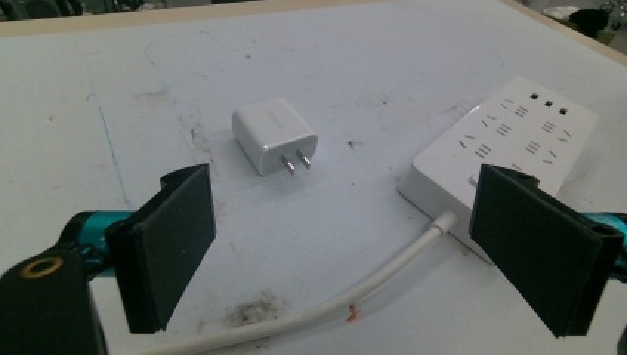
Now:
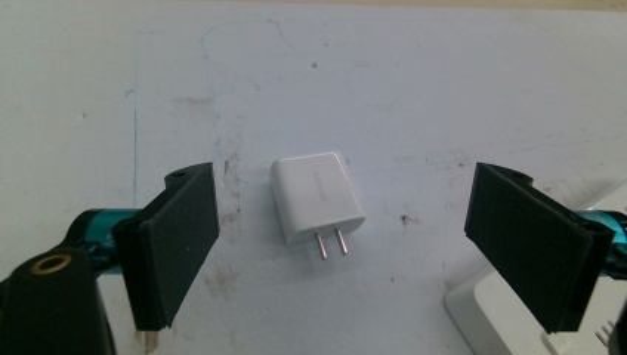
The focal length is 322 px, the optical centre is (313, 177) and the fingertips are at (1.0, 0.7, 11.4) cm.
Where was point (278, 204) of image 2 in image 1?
[244, 147]
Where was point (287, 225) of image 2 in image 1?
[256, 153]
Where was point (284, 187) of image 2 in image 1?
[246, 126]
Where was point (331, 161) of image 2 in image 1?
[280, 104]
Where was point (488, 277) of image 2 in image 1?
[422, 153]
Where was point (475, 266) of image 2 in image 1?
[412, 154]
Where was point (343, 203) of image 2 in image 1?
[296, 127]
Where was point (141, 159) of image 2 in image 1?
[115, 140]
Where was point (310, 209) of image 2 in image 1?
[271, 135]
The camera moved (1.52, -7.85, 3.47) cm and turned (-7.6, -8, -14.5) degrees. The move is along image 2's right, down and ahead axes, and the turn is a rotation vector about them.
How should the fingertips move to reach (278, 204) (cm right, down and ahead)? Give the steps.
Match in image 1: (244, 147)
Lens distortion: small
With the camera's turn undone = (244, 147) rotated by (7.6, 8, 14.5) degrees = (304, 94)
Disparity in y = 94 - 204 = -110 px
Pixels from centre = 94 - 177 = -83 px
Depth = (focal length · move down - pixels from centre · move ahead) / disparity = (322 · (-7.85) - (-83) · 3.47) / (-110) = (-2527.7 - (-288.01)) / (-110) = -2239.69 / (-110) = 20.4 cm
Right of the camera = (x - centre x) · depth / focal length = (278 - 313) · 20.4 / 322 = -2.2 cm
Down from the camera = (y - centre y) · depth / focal length = (204 - 177) · 20.4 / 322 = 1.7 cm
From the fingertips = (right, down, depth) - fingertips = (-2.2, 1.7, 20.4) - (1.0, 0.7, 11.4) = (-3.2, 1.0, 9.0) cm
Between the fingers? no
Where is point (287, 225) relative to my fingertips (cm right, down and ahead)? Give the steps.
Match in image 1: (256, 153)
Lens distortion: small
With the camera's turn undone = (256, 153) rotated by (7.6, 8, 14.5) degrees = (314, 102)
Disparity in y = 102 - 225 = -123 px
Pixels from centre = 102 - 177 = -75 px
Depth = (focal length · move down - pixels from centre · move ahead) / disparity = (322 · (-7.85) - (-75) · 3.47) / (-123) = (-2527.7 - (-260.25)) / (-123) = -2267.45 / (-123) = 18.4 cm
Right of the camera = (x - centre x) · depth / focal length = (287 - 313) · 18.4 / 322 = -1.5 cm
Down from the camera = (y - centre y) · depth / focal length = (225 - 177) · 18.4 / 322 = 2.7 cm
From the fingertips = (right, down, depth) - fingertips = (-1.5, 2.7, 18.4) - (1.0, 0.7, 11.4) = (-2.5, 2.0, 7.0) cm
Between the fingers? no
